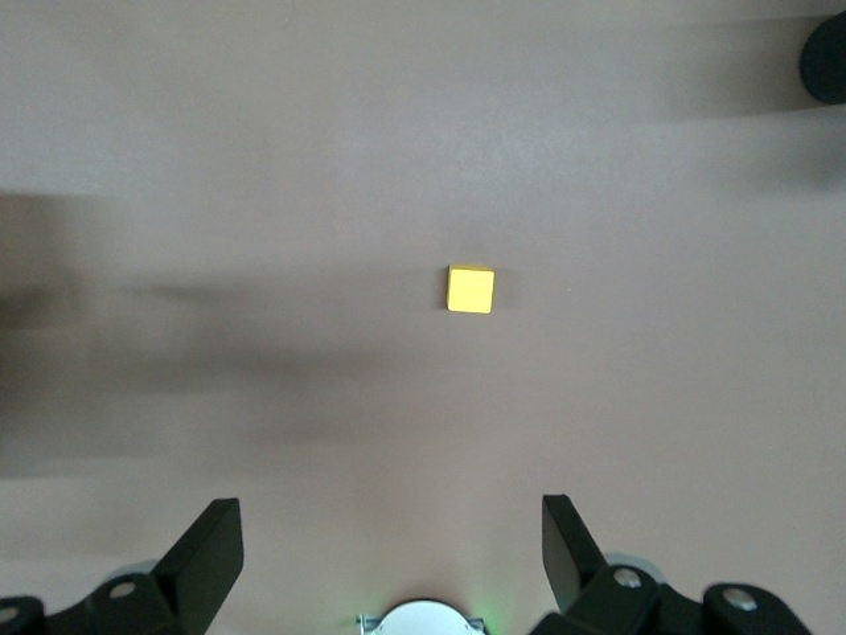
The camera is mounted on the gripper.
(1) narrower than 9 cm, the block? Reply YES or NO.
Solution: YES
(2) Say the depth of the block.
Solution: 60.0 cm
